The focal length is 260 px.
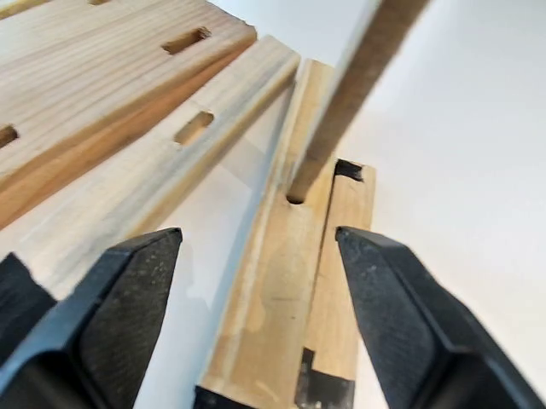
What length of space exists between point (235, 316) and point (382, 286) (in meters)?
0.06

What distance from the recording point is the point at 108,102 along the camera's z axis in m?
0.13

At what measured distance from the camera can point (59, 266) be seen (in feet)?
0.33

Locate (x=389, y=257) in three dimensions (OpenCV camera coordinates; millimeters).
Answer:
(32, 10, 68)

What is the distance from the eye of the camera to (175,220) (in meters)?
0.14

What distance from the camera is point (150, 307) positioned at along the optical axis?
0.08 meters

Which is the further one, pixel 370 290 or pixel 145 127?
pixel 145 127

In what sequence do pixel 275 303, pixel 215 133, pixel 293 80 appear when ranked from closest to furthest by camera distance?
pixel 275 303, pixel 215 133, pixel 293 80

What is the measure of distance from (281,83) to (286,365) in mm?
171

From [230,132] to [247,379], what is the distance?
12.1cm

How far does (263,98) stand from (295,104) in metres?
0.02

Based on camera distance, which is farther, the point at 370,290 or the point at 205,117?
the point at 205,117

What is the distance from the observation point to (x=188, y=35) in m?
0.17

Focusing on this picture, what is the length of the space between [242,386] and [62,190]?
131 millimetres

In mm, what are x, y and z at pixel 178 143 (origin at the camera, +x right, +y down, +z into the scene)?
(-47, -39, 136)

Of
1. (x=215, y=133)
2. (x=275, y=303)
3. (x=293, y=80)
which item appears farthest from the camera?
(x=293, y=80)

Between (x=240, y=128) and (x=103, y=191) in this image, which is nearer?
(x=103, y=191)

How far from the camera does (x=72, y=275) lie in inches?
3.88

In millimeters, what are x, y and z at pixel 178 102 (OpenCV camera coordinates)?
(-55, -71, 159)

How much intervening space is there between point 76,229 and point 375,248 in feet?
0.38

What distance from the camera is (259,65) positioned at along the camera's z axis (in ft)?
0.57

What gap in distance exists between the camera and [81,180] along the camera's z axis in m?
0.14

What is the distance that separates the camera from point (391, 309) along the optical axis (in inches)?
2.52
